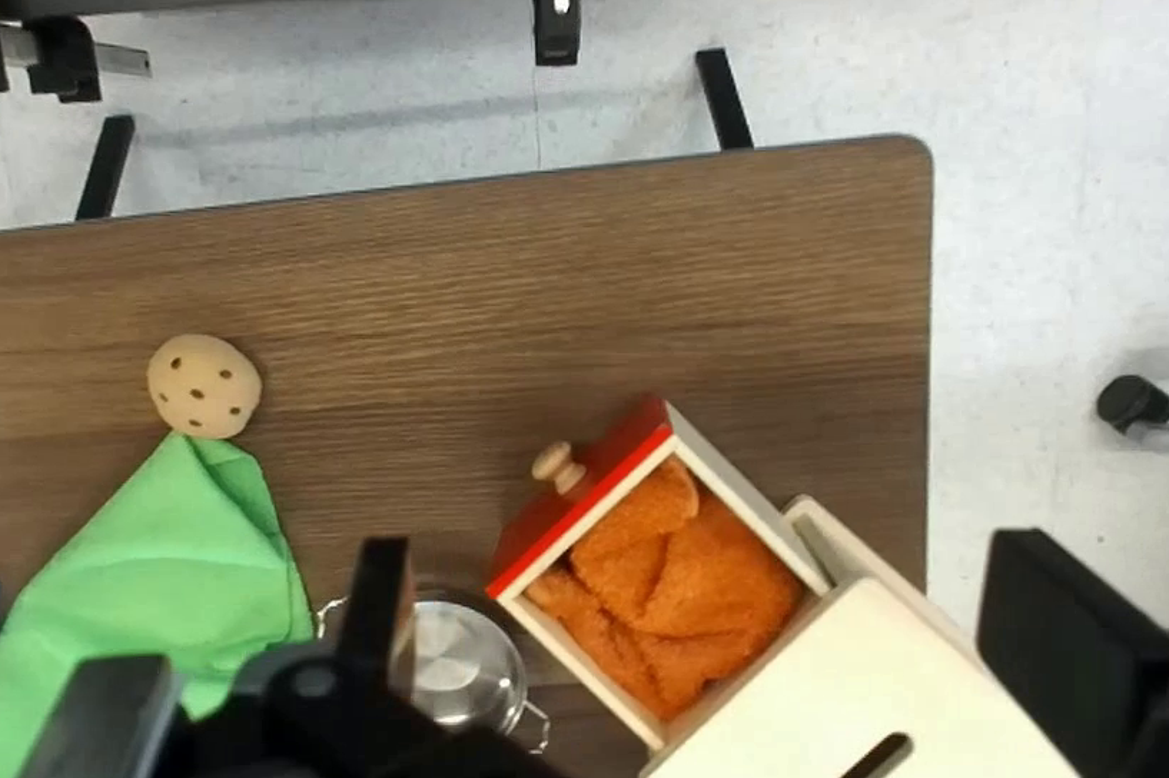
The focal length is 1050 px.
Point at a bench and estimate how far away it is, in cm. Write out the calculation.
Position in the image: (527, 283)
Opposite edges: (309, 199), (335, 595)
Size in pixels = √((335 - 309)² + (595 - 199)²) = 397 px
Physical size ≈ 21.0 cm
Depth = focal length · physical size / size in pixels = 1050 · 21.0 / 397 = 55.5 cm
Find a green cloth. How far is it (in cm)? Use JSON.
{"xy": [138, 615], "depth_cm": 57.0}
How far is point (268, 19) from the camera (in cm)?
109.8
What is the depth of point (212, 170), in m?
1.149
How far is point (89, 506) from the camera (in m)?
0.558
